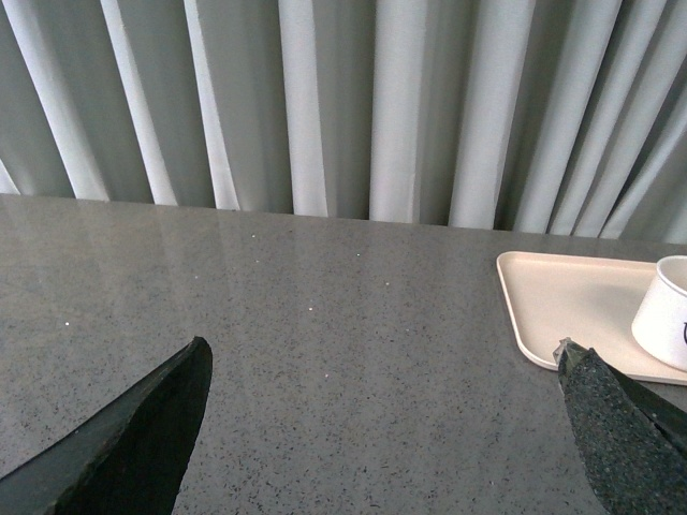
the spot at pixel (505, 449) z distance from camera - 0.349 meters
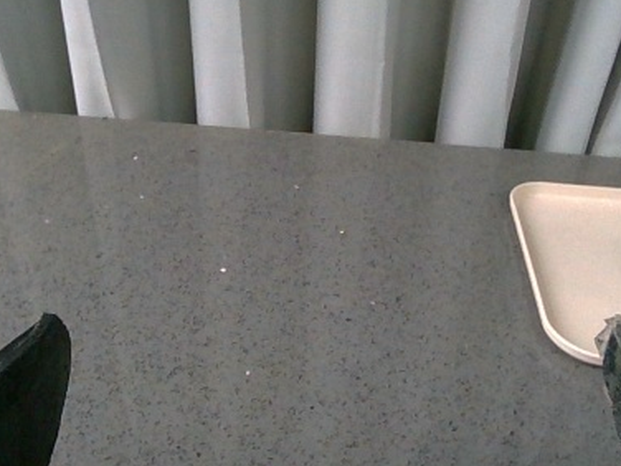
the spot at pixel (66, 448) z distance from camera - 0.363 meters
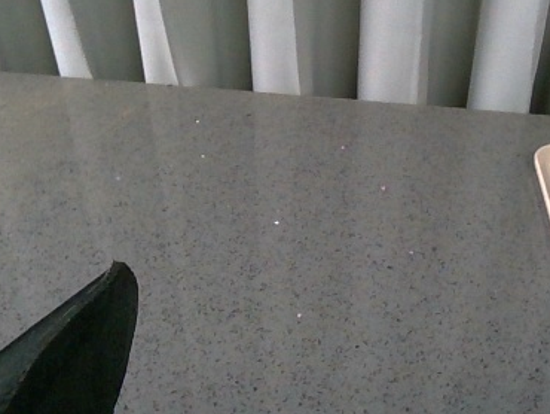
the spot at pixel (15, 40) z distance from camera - 0.791 meters
